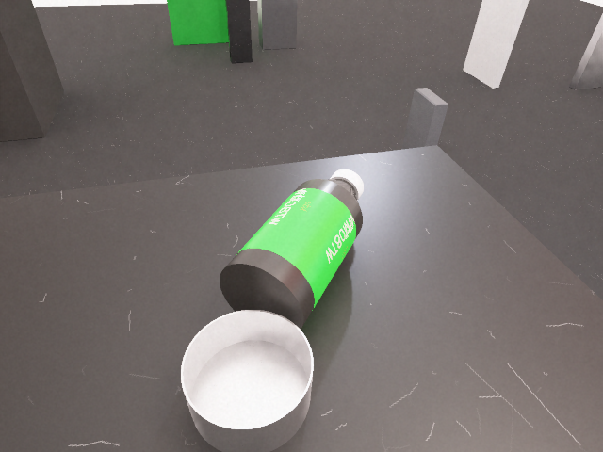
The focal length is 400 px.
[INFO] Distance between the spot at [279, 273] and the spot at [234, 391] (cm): 7 cm
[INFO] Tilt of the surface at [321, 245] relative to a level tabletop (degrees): 44 degrees
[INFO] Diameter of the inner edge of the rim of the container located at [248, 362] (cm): 7 cm
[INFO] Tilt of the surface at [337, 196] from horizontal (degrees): 23 degrees
